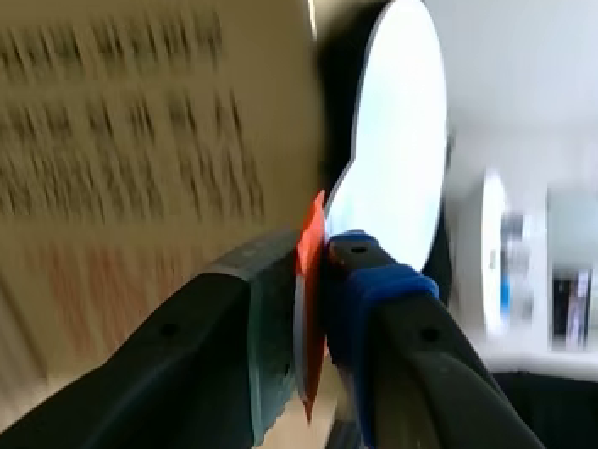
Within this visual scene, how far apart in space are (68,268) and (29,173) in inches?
1.10

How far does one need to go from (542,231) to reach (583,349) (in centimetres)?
48.7

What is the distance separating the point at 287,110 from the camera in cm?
13.4

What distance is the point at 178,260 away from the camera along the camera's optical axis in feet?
0.541

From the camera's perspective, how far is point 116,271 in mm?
176

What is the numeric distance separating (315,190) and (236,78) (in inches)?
1.08

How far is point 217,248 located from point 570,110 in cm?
228.6

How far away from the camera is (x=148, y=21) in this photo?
5.33 inches

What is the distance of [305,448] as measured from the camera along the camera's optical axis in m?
0.423

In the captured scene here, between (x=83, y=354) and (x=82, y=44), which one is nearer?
(x=82, y=44)

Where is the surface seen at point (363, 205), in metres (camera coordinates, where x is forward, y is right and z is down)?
(0.146, 0.014, -0.004)

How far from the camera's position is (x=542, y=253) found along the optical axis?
7.721 ft

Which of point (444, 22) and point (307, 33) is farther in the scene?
point (444, 22)

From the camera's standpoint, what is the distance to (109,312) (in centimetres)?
18.5

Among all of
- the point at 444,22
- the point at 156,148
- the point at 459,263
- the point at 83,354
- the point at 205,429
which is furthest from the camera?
the point at 459,263

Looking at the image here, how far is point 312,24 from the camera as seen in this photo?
0.412 ft

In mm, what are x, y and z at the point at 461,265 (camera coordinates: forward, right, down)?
(2127, 533, 133)

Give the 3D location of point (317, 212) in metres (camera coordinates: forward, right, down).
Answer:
(0.118, 0.003, -0.002)

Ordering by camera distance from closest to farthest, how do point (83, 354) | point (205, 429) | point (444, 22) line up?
point (205, 429) → point (83, 354) → point (444, 22)

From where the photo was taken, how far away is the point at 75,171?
0.533 ft

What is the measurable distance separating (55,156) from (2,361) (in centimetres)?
7.2

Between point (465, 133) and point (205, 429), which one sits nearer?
point (205, 429)

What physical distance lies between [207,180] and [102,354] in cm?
7.6
